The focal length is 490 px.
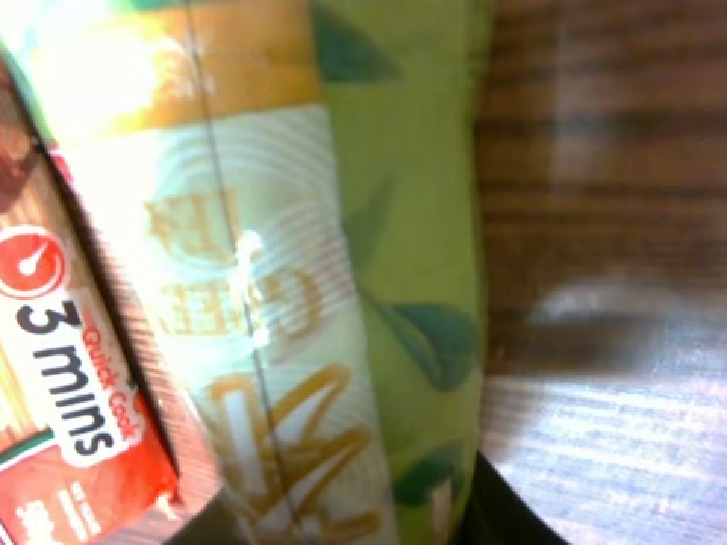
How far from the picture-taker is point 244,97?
5.0 centimetres

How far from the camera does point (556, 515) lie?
0.369 ft

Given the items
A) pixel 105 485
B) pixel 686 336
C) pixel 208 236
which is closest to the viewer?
pixel 208 236

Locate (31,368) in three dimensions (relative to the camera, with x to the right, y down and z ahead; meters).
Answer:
(-0.088, 0.025, 0.130)

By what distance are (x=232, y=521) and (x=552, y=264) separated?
0.065 meters

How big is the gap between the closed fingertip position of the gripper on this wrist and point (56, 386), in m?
0.094

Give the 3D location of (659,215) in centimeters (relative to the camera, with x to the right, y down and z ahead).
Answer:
(4.7, -0.9, 7.7)

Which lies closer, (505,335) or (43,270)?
(505,335)

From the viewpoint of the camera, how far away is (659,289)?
8.2cm

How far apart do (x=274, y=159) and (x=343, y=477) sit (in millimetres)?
40

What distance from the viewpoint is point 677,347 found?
8.5 cm

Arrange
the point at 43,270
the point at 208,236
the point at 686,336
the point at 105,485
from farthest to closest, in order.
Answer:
the point at 105,485 > the point at 43,270 > the point at 686,336 > the point at 208,236

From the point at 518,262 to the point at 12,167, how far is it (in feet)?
0.391

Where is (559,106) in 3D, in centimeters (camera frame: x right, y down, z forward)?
(3.1, -2.6, 7.6)

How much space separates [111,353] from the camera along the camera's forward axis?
0.477 feet

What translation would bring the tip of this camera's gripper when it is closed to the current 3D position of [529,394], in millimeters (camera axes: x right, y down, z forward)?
(34, -9, 7)

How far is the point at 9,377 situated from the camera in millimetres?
127

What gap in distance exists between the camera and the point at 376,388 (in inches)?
2.44

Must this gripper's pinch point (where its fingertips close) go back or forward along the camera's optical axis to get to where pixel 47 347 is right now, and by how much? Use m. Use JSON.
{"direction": "forward", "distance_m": 0.036}

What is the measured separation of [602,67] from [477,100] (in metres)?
0.019

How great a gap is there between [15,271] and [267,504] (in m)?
0.100

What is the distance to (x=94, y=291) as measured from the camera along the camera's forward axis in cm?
14.0

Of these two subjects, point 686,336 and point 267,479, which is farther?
point 686,336

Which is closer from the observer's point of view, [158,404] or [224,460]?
[224,460]

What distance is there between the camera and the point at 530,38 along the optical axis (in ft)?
0.243

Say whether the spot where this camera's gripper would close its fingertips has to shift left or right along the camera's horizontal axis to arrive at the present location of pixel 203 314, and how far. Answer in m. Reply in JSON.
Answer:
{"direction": "left", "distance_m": 0.019}

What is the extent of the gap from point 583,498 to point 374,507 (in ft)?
0.220
